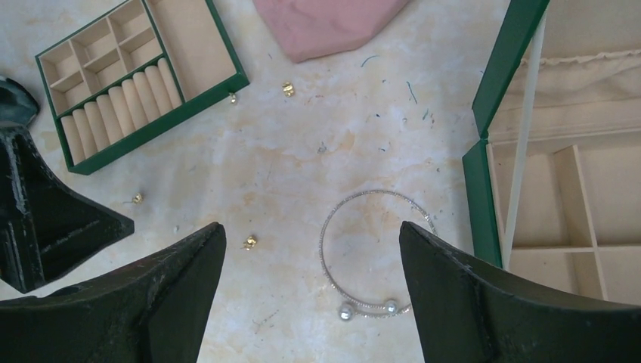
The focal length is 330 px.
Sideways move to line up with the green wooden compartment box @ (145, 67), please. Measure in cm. Left by 18.4 centimetres.
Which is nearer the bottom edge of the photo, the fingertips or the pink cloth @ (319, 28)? The fingertips.
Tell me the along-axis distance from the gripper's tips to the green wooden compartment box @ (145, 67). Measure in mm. 240 millimetres.
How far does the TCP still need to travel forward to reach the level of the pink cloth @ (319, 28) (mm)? 247 millimetres.
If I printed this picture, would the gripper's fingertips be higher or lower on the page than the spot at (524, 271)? Higher.
